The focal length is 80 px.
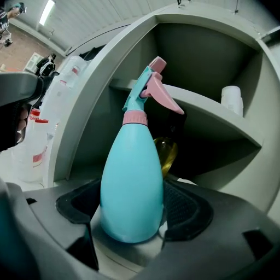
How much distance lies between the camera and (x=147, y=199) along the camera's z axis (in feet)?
0.215

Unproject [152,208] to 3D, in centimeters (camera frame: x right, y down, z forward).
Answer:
(1.3, 6.5, 6.5)

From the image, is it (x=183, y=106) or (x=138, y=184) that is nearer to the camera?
(x=138, y=184)

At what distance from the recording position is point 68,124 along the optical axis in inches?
3.16

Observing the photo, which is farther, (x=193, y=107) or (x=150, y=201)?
(x=193, y=107)

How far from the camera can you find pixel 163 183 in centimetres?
8.2

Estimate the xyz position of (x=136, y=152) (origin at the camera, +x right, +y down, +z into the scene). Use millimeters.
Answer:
(-3, 12, 75)

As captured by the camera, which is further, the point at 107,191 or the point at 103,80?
the point at 103,80

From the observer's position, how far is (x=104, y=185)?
2.78 inches

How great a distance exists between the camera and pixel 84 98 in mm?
84

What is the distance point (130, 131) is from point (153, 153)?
0.107 feet

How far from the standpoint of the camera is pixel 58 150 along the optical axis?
0.079 m

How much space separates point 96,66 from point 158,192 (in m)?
0.166

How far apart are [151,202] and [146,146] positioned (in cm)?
5.3

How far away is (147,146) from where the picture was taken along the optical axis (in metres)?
0.081

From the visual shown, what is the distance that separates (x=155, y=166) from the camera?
0.078 metres
